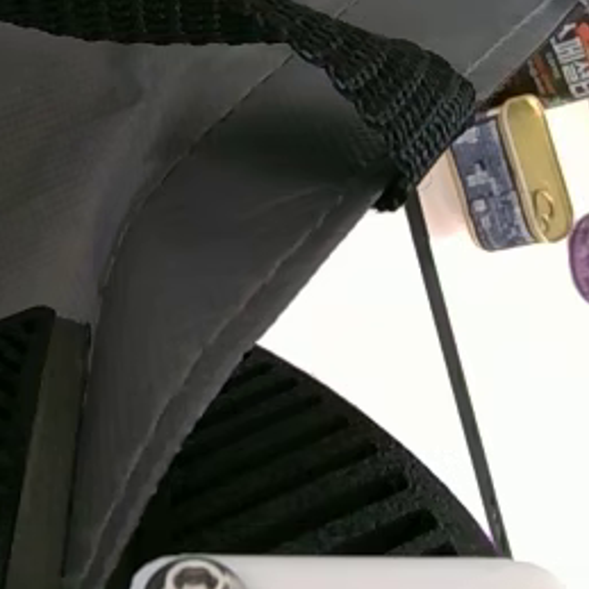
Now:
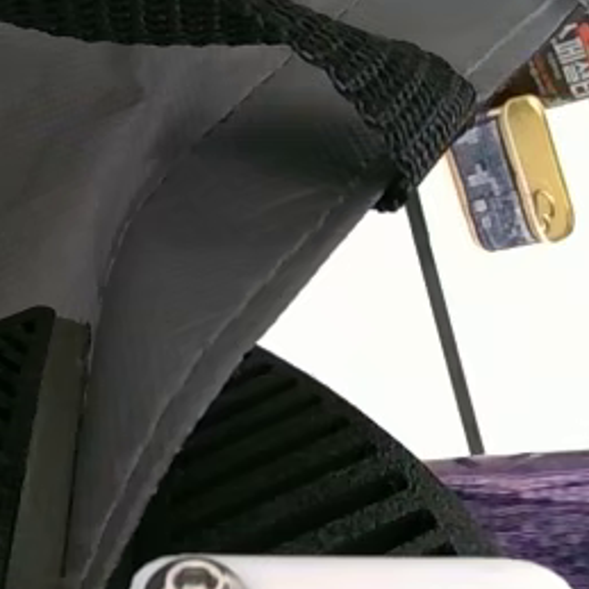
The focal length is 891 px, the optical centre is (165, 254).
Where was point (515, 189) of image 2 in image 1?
[514, 189]
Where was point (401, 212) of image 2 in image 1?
[400, 212]
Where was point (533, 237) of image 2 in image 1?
[532, 237]
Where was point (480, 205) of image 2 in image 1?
[480, 205]
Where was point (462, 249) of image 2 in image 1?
[462, 248]
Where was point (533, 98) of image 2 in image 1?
[532, 98]
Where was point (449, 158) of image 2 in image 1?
[448, 157]
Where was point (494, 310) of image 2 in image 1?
[494, 311]
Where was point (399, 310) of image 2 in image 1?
[398, 311]
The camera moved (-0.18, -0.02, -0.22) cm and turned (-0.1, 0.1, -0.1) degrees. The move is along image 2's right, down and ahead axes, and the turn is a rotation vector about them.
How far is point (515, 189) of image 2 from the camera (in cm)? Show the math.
In image 1: (514, 189)
Lens distortion: small
Without the rotation = (514, 189) rotated by (0.1, -0.1, 0.1) degrees = (512, 188)
Disparity in x = 512 - 515 = -3 px, too small to triangulate
Depth ~ 54.9 cm
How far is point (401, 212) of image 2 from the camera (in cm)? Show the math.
In image 1: (400, 212)
Lens distortion: small
Without the rotation = (400, 212) rotated by (0.1, -0.1, 0.1) degrees = (398, 211)
Disparity in x = 398 - 401 = -3 px, too small to triangulate
Depth ~ 53.6 cm
